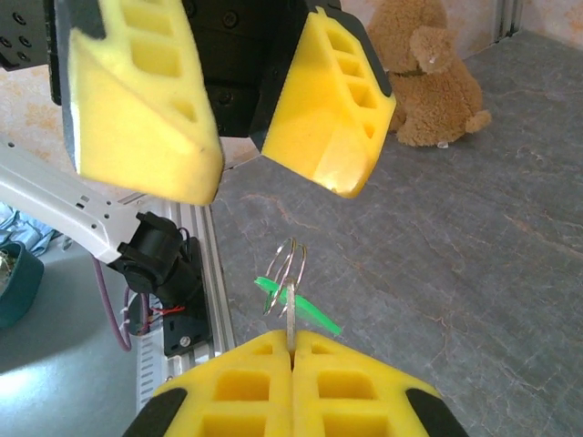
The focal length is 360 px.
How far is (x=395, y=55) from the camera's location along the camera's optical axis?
49.5cm

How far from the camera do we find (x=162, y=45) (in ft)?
0.261

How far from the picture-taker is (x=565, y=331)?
1.163 ft

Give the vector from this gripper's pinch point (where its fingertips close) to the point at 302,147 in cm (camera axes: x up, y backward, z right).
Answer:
(6.0, -3.4, 0.2)

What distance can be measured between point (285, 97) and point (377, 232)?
394mm

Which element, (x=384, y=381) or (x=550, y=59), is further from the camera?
(x=550, y=59)

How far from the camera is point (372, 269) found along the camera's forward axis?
18.51 inches

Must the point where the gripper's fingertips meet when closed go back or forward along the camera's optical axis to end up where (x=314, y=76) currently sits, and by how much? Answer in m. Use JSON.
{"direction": "forward", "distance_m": 0.027}

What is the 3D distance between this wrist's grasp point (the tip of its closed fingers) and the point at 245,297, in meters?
0.430

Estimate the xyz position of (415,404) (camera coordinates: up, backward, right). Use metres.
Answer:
(-0.032, -0.060, 0.021)

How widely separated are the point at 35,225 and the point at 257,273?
58.9cm

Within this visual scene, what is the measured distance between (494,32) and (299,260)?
26.36 inches

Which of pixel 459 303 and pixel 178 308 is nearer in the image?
pixel 459 303

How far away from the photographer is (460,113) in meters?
0.521

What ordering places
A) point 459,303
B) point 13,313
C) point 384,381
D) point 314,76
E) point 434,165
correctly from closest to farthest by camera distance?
point 384,381, point 314,76, point 459,303, point 434,165, point 13,313

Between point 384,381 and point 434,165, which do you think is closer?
point 384,381

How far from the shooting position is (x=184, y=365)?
18.59 inches

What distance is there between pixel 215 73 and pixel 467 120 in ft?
1.582

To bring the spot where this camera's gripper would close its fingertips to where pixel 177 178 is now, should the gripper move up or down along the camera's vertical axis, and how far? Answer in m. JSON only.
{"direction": "up", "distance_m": 0.043}

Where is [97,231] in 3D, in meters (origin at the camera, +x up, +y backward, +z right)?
(-0.018, -0.401, -0.225)

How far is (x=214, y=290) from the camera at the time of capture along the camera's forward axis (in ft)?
1.752

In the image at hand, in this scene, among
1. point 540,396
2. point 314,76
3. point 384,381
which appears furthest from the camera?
point 540,396

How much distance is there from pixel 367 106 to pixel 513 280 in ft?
1.247

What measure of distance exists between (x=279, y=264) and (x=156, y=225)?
7.12 inches

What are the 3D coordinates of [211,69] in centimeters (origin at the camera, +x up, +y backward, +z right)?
(5.8, -14.0, -3.3)

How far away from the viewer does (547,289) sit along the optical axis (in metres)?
0.385

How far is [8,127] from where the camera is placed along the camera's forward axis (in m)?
0.617
